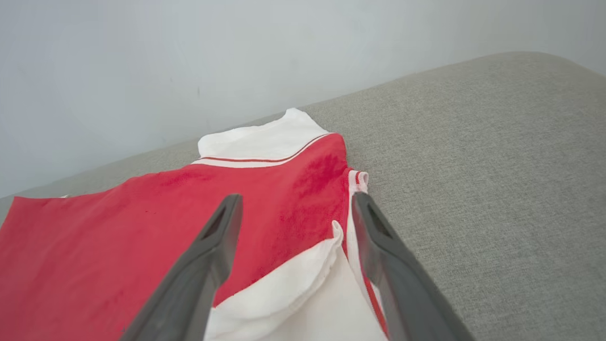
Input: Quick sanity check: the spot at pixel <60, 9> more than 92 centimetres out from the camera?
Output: no
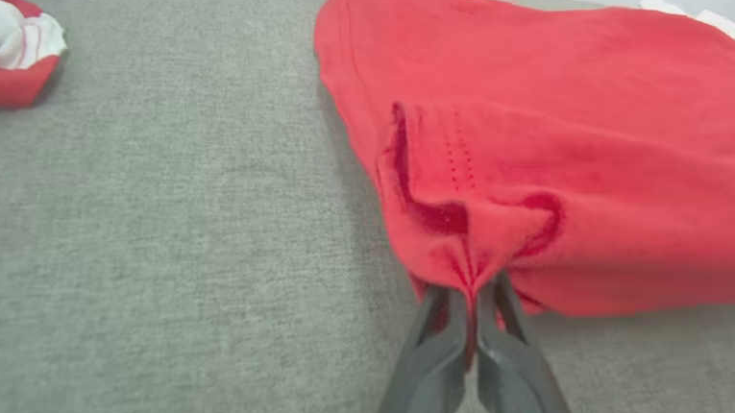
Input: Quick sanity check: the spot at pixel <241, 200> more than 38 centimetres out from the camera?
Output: no
